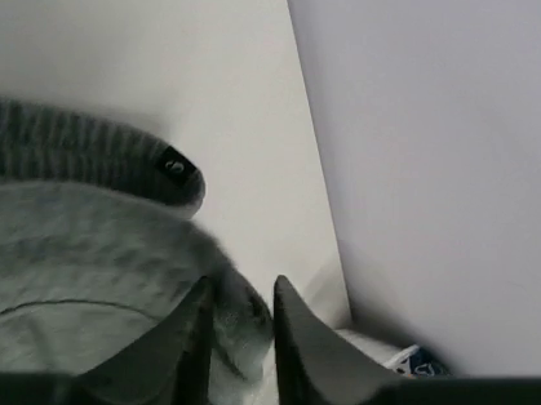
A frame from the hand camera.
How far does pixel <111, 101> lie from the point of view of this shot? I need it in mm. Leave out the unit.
233

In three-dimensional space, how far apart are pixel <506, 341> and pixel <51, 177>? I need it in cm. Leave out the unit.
43.2

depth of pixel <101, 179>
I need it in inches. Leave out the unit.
9.5

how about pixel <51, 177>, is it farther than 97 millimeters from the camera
yep

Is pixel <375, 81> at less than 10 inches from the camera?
nope

